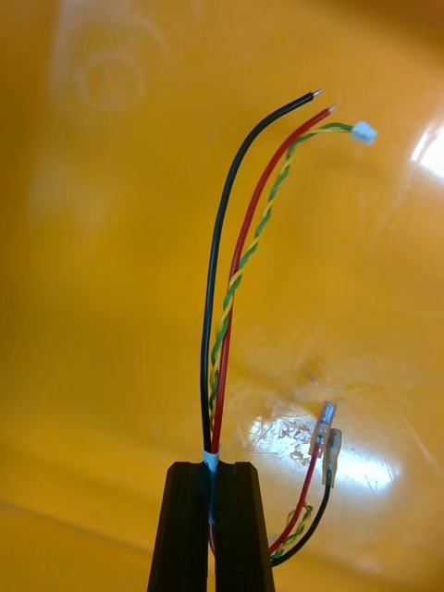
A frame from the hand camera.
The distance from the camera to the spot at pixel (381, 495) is 6.9 inches.
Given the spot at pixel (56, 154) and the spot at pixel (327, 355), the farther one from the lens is the spot at pixel (327, 355).
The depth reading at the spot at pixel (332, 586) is 8.0 inches.
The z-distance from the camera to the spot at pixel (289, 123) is 4.7 inches.
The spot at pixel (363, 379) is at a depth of 6.0 inches.
